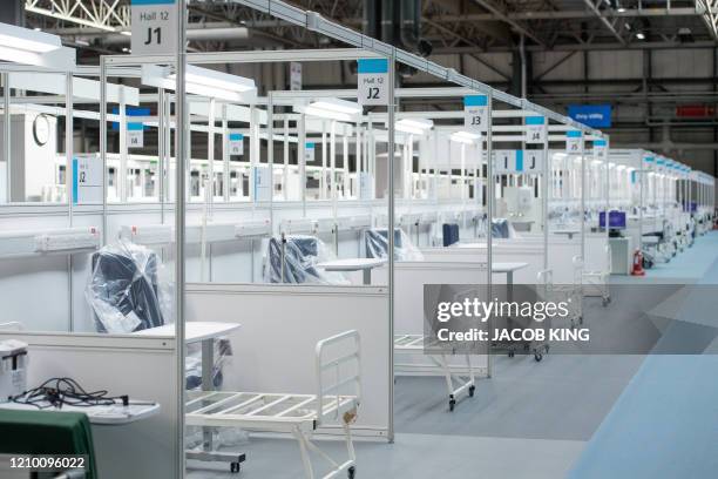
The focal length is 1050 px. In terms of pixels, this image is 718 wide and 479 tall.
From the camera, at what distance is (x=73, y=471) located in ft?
10.3

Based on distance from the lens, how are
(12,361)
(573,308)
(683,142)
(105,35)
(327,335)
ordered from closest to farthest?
(12,361), (327,335), (573,308), (105,35), (683,142)

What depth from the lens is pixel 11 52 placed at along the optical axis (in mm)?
5582

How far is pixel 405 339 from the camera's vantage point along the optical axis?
7844 millimetres

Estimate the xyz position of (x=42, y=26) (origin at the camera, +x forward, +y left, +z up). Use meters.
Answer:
(22.42, 6.75, 4.55)

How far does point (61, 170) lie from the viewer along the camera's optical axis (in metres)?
14.2

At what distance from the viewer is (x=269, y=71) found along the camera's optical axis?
30.7 metres

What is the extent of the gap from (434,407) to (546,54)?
2504 centimetres

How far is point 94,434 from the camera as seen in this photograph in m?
4.00

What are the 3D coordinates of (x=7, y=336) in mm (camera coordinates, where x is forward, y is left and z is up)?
(4207, 1408, -388)

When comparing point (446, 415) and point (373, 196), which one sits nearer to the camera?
point (446, 415)

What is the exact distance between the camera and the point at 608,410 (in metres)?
7.10

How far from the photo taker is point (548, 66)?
31.0m

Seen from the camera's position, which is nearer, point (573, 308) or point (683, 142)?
point (573, 308)

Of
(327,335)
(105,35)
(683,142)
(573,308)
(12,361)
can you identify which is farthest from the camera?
(683,142)

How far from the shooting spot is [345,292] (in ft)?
19.7

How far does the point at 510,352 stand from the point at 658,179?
2214cm

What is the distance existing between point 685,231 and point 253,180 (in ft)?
63.5

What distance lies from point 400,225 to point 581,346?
11.1 feet

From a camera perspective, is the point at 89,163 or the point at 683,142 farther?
the point at 683,142

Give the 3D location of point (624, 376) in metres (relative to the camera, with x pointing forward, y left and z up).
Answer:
(8.43, -2.13, -1.10)

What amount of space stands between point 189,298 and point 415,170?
22550mm

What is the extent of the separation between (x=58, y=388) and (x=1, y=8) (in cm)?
710
